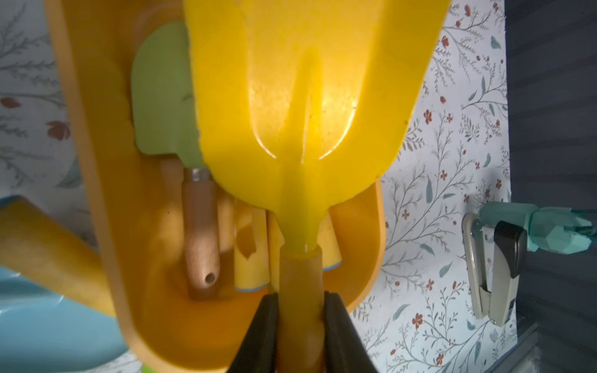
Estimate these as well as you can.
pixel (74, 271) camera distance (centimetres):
11.0
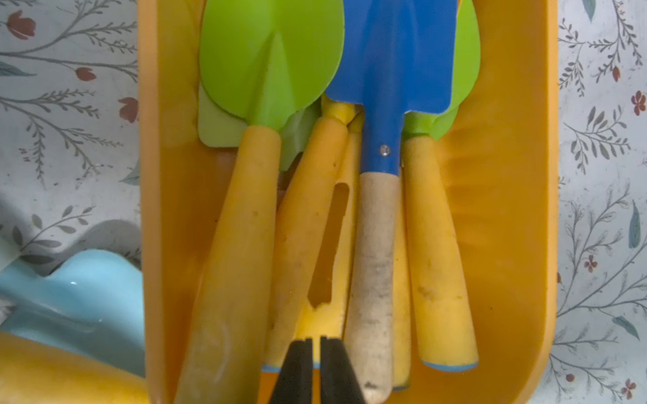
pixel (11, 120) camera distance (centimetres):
13.0
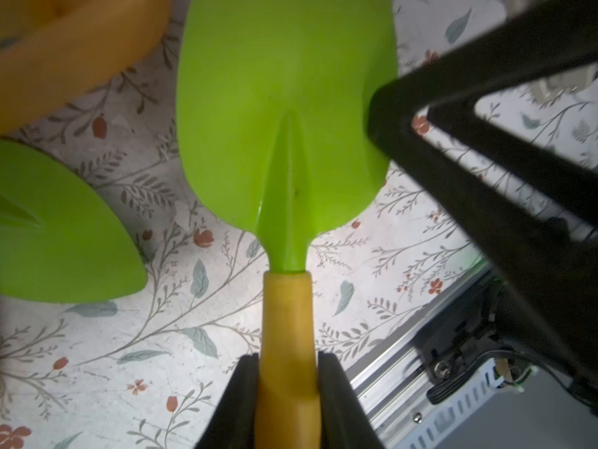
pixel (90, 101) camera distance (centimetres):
12.6
